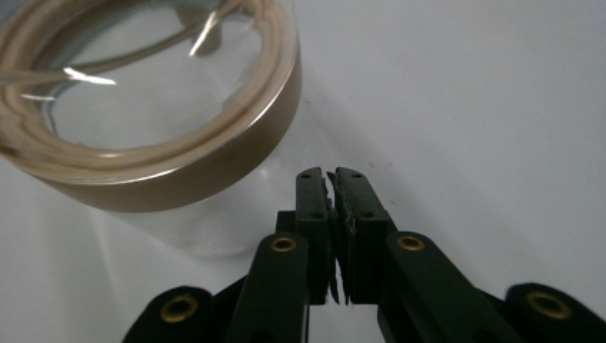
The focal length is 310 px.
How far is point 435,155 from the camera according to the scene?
168 mm

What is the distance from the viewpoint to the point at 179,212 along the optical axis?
0.16 m

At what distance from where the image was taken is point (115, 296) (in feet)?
0.46

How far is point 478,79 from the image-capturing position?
18.9cm

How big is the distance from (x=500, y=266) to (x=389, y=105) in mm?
100

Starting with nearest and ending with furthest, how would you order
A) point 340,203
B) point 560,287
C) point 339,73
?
point 340,203
point 560,287
point 339,73

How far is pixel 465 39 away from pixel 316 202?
0.600 feet

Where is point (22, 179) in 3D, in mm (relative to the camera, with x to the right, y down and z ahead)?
(-150, 4, 165)

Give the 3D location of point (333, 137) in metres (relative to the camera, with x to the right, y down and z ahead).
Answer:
(0.017, -0.018, 0.173)

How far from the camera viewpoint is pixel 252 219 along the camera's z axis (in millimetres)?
155

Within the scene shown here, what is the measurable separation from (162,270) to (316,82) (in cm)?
13.3

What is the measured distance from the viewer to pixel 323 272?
0.233ft

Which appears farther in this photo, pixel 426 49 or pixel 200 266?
pixel 426 49

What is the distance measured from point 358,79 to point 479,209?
0.326ft

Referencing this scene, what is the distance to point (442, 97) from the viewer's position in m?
0.18

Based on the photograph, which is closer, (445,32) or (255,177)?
(255,177)

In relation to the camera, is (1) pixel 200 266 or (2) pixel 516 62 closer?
(1) pixel 200 266

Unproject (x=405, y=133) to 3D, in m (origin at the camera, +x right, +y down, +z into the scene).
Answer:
(0.057, -0.021, 0.174)

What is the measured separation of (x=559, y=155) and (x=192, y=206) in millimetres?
198

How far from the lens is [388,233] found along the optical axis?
72 mm

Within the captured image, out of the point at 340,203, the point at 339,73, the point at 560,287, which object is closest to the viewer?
the point at 340,203

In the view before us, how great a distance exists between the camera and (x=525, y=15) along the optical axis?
211 mm

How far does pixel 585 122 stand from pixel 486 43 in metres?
0.07
